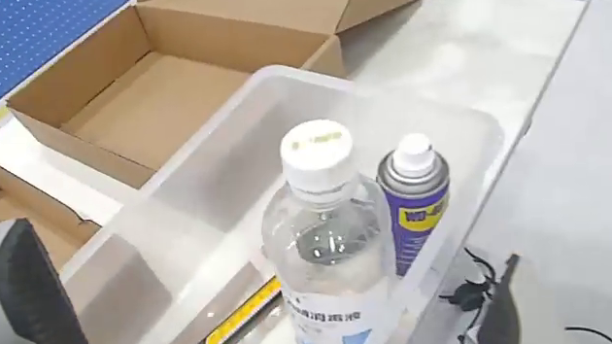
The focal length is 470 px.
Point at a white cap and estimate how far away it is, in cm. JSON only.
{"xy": [319, 169], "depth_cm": 17.7}
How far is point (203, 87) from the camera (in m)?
0.564
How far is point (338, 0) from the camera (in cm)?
55.0
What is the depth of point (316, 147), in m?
0.182
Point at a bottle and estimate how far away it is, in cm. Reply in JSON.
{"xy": [327, 223], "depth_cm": 19.8}
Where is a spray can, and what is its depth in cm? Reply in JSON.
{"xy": [414, 176], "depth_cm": 27.0}
